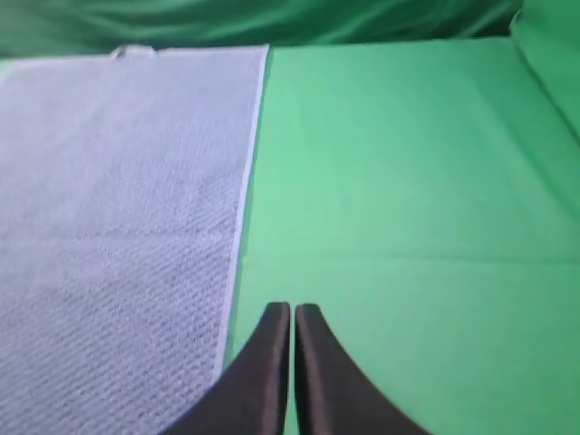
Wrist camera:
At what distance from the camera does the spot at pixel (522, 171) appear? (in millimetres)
Around 449 mm.

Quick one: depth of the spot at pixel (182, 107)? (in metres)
Maybe 0.576 m.

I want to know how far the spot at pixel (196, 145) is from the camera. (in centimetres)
Close to 52.8 cm.

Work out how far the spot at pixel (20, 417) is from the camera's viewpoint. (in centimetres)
Close to 35.5 cm.

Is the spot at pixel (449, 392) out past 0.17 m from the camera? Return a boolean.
true

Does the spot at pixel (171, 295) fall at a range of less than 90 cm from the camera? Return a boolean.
true

